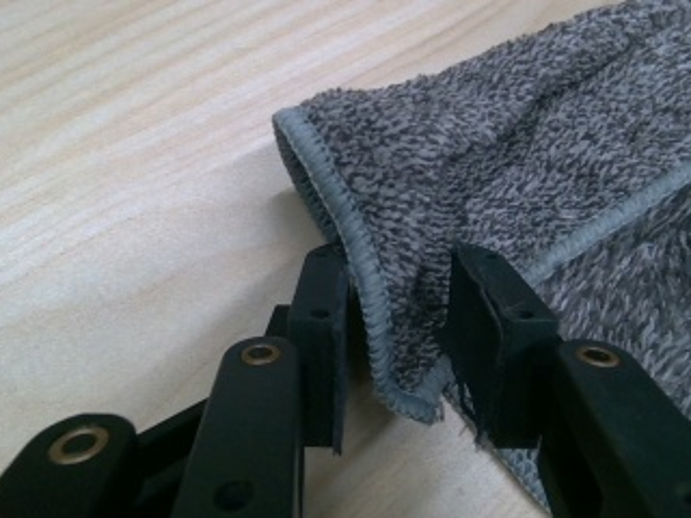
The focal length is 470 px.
(1) Is pixel (439, 171) located more distant from the camera compared to pixel (543, 355)? True or false?
Solution: true
(2) Pixel (510, 154) and pixel (333, 415): which one is nearer to the camera?
Solution: pixel (333, 415)
(3) What distance is pixel (111, 130) from the camera at?
Solution: approx. 4.8 inches
(4) Any idea how far pixel (543, 355) is from pixel (42, 214)?
Solution: approx. 4.4 inches
